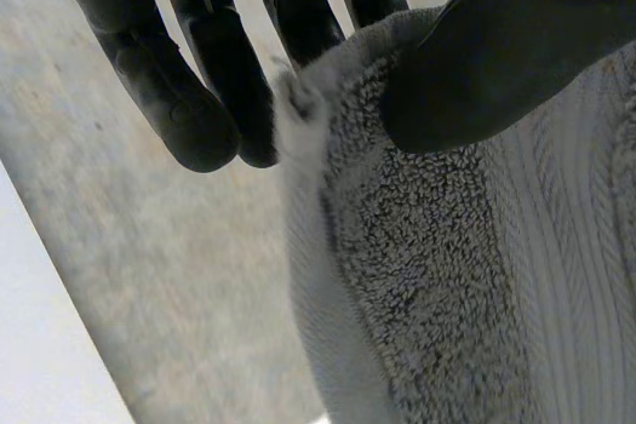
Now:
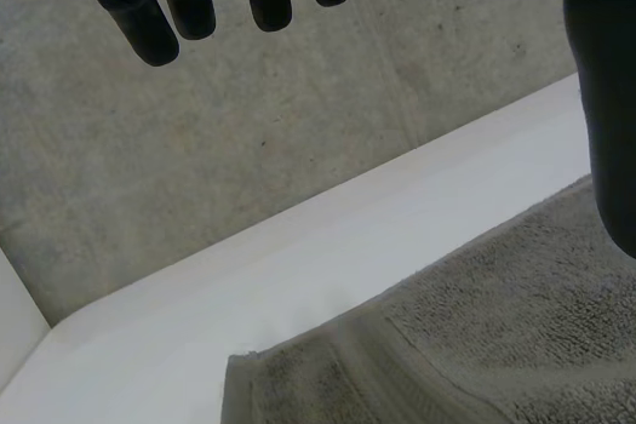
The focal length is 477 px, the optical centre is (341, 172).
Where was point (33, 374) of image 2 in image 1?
out of view
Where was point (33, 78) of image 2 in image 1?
[166, 242]
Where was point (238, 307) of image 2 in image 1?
out of view
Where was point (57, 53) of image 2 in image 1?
[187, 217]
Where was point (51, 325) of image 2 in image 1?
out of view
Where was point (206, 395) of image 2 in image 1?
out of view
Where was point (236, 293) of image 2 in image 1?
out of view
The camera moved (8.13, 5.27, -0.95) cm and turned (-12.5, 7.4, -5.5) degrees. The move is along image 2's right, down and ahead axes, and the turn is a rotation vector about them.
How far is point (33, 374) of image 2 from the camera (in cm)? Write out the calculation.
Same point in image 1: out of view, so can't triangulate
Estimated depth: about 47.7 cm
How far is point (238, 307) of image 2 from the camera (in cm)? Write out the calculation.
Same point in image 1: out of view, so can't triangulate
Estimated depth: about 42.2 cm
